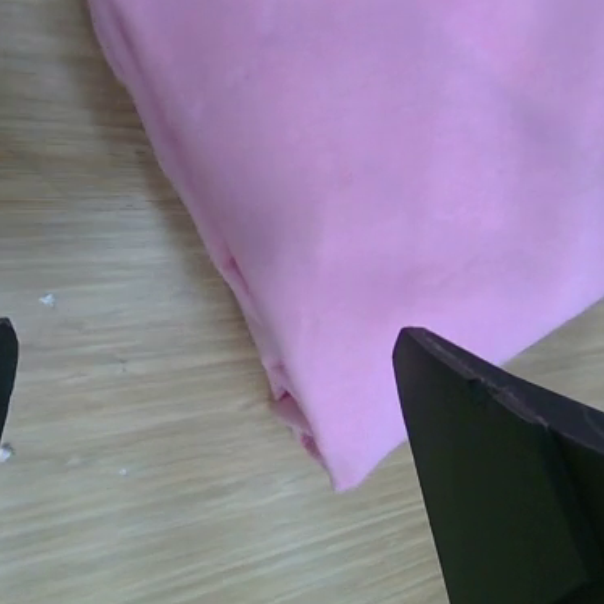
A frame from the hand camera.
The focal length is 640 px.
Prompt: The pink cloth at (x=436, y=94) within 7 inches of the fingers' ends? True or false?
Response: true

